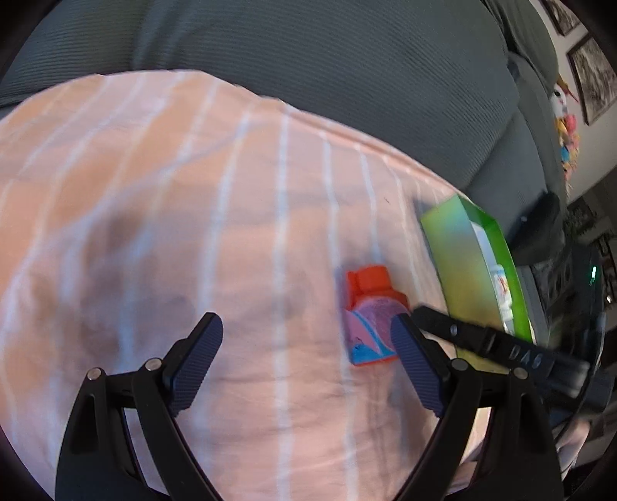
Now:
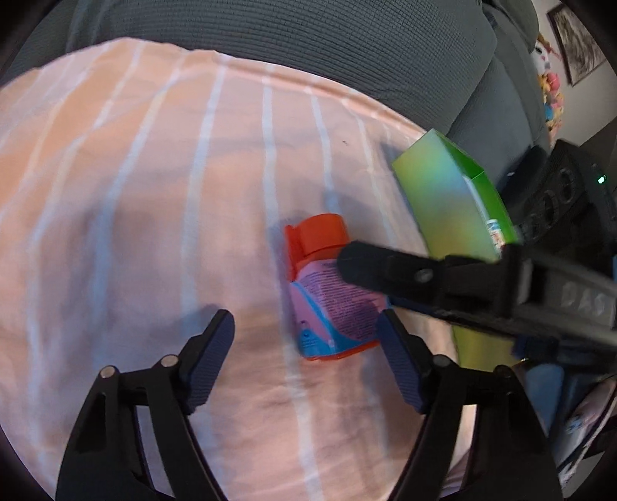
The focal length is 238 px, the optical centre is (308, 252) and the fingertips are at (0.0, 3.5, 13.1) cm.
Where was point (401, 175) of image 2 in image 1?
[427, 228]
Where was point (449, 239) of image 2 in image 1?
[461, 284]
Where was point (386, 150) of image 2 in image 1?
[417, 204]
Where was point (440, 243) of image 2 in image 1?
[453, 287]
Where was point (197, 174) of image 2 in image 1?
[278, 221]
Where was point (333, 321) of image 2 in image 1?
[381, 338]
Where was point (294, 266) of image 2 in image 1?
[353, 300]
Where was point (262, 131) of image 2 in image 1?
[325, 187]
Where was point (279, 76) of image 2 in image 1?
[334, 132]
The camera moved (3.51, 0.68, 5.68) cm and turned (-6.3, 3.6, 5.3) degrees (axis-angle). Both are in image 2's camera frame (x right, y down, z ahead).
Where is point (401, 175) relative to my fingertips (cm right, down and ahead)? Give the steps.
In image 1: (427, 228)
Lens distortion: too large to triangulate
Depth ~ 23.8 cm
Right of the camera ~ 10.2 cm
Down from the camera ~ -8.5 cm
Offset = (right, down, depth) - fingertips = (10.2, -8.5, 23.8) - (0.0, 3.5, 13.1) = (10.2, -12.0, 10.7) cm
Between the fingers? no
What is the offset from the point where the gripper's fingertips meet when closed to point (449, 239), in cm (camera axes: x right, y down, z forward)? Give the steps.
In image 1: (461, 284)
Lens distortion: too large to triangulate
Depth ~ 19.8 cm
Right of the camera ~ 13.5 cm
Down from the camera ~ -1.2 cm
Offset = (right, down, depth) - fingertips = (13.5, -1.2, 19.8) - (0.0, 3.5, 13.1) = (13.5, -4.7, 6.7) cm
Between the fingers? no
